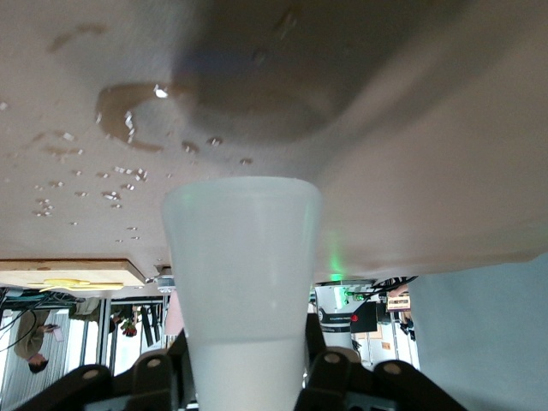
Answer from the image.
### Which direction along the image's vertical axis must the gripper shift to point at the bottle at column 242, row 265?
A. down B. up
B

